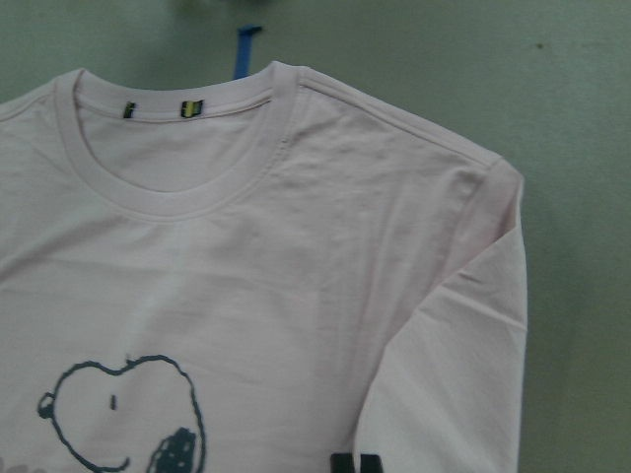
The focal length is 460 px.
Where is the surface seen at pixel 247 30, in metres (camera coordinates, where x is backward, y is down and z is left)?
(-0.316, -0.142, 0.048)

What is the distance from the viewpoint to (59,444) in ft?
0.930

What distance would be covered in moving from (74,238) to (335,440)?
219 mm

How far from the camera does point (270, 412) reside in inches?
10.11

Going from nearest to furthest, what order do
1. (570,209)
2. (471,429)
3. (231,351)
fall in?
(471,429) → (570,209) → (231,351)

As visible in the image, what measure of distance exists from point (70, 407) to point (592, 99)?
0.362m

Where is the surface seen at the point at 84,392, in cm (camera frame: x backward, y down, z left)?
(-28.8, 10.0, 14.7)

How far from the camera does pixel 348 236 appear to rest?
0.269 m

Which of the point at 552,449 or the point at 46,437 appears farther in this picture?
the point at 46,437

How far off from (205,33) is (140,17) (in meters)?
0.059

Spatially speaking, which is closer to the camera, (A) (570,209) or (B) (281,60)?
(A) (570,209)

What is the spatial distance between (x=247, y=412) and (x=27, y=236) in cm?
20.6

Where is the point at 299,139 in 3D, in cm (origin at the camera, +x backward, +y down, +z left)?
(-29.0, -6.1, 1.1)

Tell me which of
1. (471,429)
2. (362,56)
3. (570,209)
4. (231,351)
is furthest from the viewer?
(362,56)

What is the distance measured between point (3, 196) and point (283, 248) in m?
0.224

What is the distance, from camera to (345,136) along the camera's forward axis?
0.928 feet

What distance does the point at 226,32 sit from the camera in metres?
0.320

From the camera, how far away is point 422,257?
0.256 m

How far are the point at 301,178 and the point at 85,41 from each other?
0.702ft

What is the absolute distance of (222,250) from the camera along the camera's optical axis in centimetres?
28.7

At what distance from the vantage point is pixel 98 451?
0.907 feet

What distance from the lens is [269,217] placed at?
0.931 ft

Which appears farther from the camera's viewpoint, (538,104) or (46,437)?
(46,437)
